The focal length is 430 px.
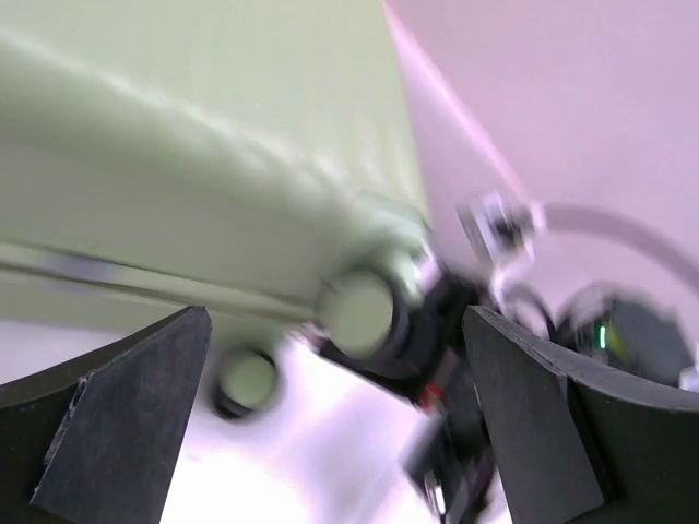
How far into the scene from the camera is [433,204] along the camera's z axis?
2.518 feet

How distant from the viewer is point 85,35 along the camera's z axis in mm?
185

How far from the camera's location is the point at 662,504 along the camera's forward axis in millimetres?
61

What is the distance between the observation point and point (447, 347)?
0.302 m

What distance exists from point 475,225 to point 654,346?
0.138m

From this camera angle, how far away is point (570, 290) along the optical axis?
0.717 m

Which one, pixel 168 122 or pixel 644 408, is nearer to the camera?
pixel 644 408

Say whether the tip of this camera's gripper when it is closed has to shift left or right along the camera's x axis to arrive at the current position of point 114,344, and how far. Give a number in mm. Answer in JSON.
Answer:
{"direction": "left", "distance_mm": 54}

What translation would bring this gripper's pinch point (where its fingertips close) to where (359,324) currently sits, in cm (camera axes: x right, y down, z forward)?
(1.1, 2.0, 12.7)

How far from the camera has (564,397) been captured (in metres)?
0.082

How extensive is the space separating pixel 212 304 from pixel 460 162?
1.748 feet

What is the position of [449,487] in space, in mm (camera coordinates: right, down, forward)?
(112, 253, 489)

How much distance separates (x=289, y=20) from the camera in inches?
11.92

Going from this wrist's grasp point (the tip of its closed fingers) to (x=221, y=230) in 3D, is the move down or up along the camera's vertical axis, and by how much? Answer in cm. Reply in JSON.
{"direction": "up", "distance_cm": 3.7}

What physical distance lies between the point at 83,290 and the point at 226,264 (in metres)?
0.088

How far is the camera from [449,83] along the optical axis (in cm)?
66.4

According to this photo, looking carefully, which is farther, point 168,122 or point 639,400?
point 168,122

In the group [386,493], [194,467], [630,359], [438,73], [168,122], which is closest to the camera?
[168,122]

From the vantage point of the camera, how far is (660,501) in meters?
0.061

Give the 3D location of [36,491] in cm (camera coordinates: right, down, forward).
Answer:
(-5.2, 3.7, 7.0)

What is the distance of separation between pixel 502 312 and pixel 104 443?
0.266 m

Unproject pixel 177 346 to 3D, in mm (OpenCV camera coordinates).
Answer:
(-51, 23, 124)

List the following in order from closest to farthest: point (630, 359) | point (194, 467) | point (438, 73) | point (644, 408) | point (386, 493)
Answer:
point (644, 408), point (630, 359), point (194, 467), point (386, 493), point (438, 73)

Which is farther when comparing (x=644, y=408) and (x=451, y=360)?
(x=451, y=360)

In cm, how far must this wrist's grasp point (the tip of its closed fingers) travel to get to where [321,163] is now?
12.6

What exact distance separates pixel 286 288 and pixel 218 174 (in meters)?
0.118

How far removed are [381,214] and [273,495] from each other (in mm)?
281
